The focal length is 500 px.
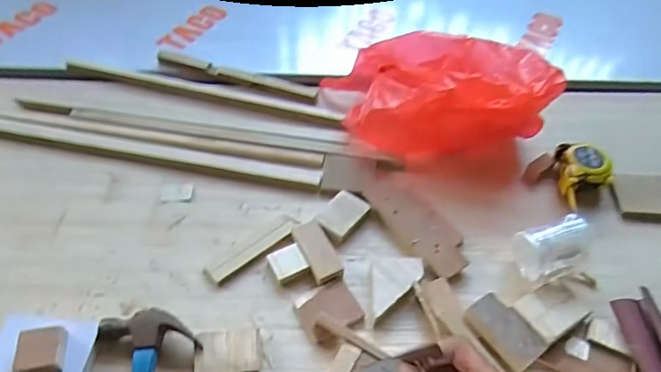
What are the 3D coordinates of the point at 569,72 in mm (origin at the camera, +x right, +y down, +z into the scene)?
(516, -246, 1073)

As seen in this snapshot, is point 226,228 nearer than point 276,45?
Yes

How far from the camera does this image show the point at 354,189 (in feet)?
2.200

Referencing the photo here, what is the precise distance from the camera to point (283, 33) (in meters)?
2.130

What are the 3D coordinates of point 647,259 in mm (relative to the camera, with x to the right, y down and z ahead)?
(394, 91, 618)

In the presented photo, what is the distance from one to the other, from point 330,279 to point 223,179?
0.219 metres

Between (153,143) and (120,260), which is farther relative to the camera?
(153,143)

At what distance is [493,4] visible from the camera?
6.541 ft

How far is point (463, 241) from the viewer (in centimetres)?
63.4

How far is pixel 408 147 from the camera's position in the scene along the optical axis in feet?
2.319

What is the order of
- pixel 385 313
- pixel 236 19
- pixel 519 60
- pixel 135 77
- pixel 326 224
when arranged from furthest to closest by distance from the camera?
pixel 236 19
pixel 135 77
pixel 519 60
pixel 326 224
pixel 385 313

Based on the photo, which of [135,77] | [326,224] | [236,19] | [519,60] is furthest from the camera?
[236,19]

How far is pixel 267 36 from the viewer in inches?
83.61

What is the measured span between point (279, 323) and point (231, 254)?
0.103 metres

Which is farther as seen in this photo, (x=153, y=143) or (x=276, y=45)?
(x=276, y=45)

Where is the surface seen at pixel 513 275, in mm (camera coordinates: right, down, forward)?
(220, 107, 598)

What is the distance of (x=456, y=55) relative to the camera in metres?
0.703

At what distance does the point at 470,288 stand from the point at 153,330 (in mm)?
356

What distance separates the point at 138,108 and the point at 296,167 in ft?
0.876

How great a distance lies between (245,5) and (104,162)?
4.957 feet

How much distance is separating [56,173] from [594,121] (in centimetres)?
102.5

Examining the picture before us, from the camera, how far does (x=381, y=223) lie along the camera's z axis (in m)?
0.641

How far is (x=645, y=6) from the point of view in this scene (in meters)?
0.947
